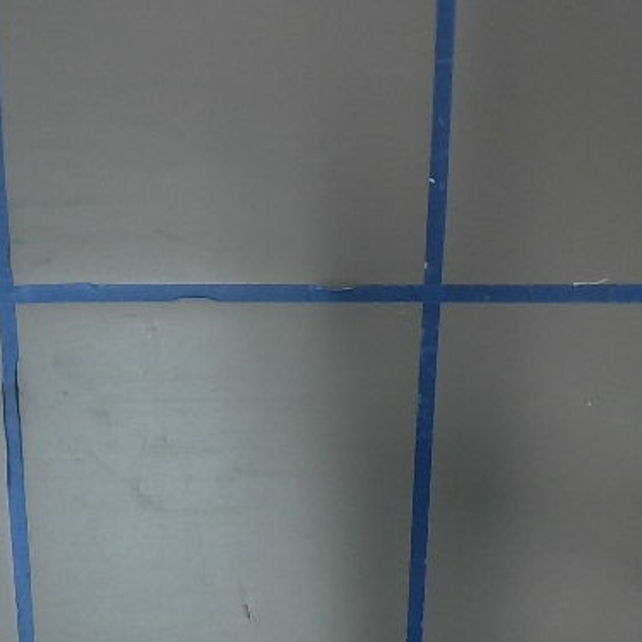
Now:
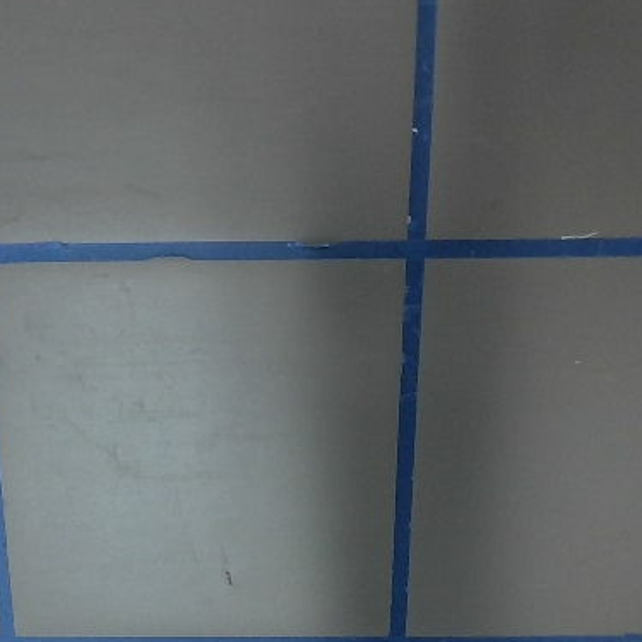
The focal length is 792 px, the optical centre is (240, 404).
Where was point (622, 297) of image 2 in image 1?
[633, 341]
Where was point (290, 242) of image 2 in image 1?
[311, 285]
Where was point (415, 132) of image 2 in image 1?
[432, 183]
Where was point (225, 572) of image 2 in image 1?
[243, 606]
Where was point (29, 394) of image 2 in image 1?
[56, 429]
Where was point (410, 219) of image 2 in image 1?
[426, 265]
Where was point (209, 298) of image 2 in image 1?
[232, 338]
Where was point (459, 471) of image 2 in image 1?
[474, 509]
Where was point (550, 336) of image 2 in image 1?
[563, 378]
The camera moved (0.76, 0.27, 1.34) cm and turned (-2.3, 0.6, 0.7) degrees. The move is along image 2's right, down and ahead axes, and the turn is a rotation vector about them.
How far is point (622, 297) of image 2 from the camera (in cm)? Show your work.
In image 1: (633, 341)
Lens distortion: small
Corrected for the turn = (633, 341) rotated by (2.3, -0.6, -0.7) degrees = (623, 305)
Parallax in y = 305 − 297 = 8 px, too small to triangulate
Depth by eye ≈ 43.0 cm
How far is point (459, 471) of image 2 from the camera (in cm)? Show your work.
In image 1: (474, 509)
Lens distortion: small
Corrected for the turn = (474, 509) rotated by (2.3, -0.6, -0.7) degrees = (465, 474)
Parallax in x = 465 − 459 = 6 px, too small to triangulate
Depth by eye ≈ 45.7 cm
